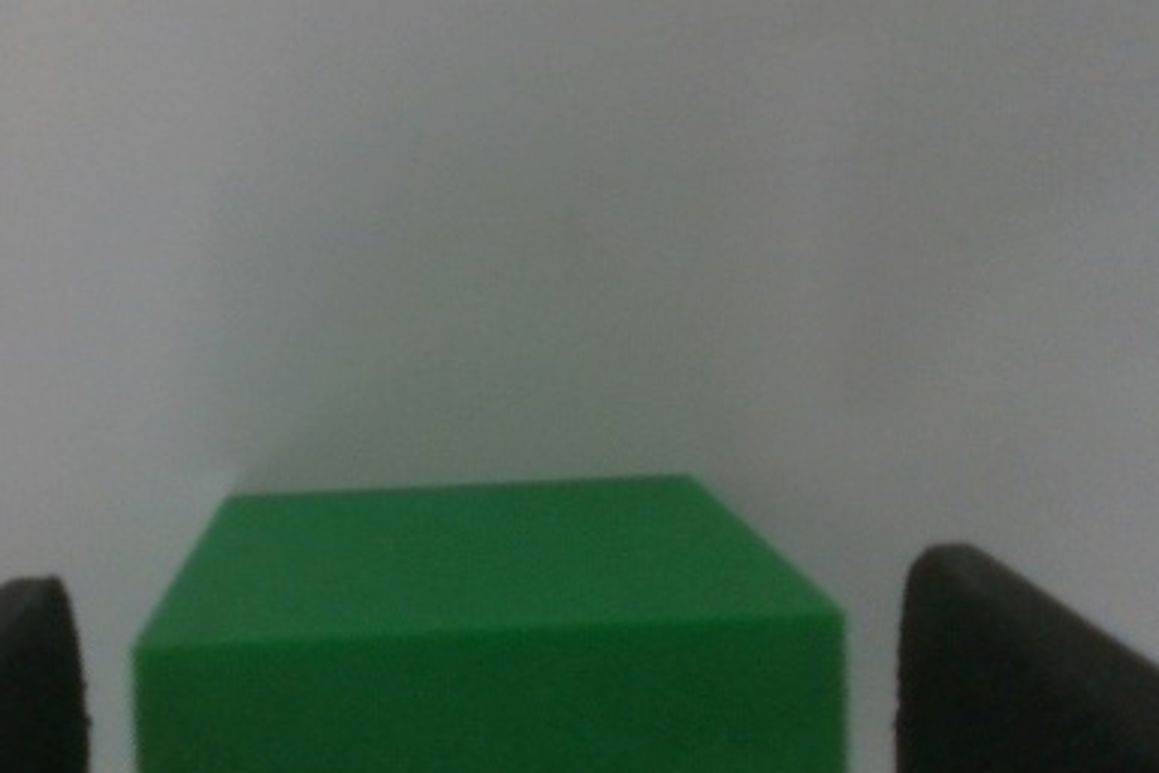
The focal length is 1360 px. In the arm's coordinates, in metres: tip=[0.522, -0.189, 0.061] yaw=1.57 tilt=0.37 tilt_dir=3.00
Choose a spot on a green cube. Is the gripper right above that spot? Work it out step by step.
Green cube: at (475, 674)
Where the gripper would land: (516, 658)
Offset right in the image ≈ -0.004 m
Offset up in the image ≈ 0.003 m
Image right, in the arm's axes = (cos(yaw), sin(yaw)) = (cos(1.57), sin(1.57)) = (0.001, 1.000)
Image up, in the arm's axes = (-sin(yaw), cos(yaw)) = (-1.000, 0.001)
Move = offset right × image right + offset up × image up = -0.004 × (0.001, 1.000) + 0.003 × (-1.000, 0.001) = (-0.003, -0.004) m
New position = tip + move = (0.522, -0.189) + (-0.003, -0.004) = (0.519, -0.193) m
Distance to move = √((-0.003)² + (-0.004)²) = 0.005 m
Lined up (within 0.02 m)? 0.005 < 0.02, so yes
